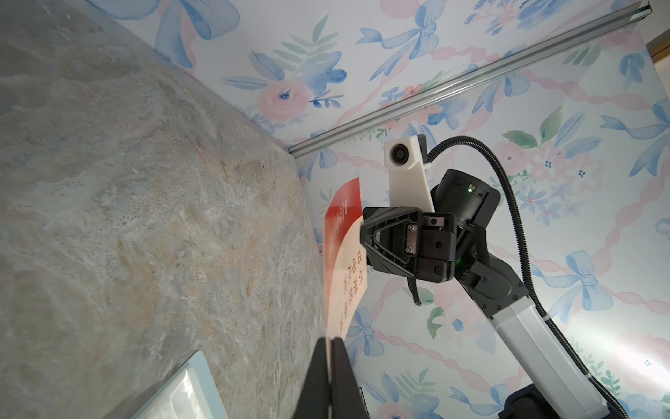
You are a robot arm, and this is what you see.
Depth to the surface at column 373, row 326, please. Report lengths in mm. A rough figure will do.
709
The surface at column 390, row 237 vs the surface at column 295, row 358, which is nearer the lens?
surface at column 390, row 237
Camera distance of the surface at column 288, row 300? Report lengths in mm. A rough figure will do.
441
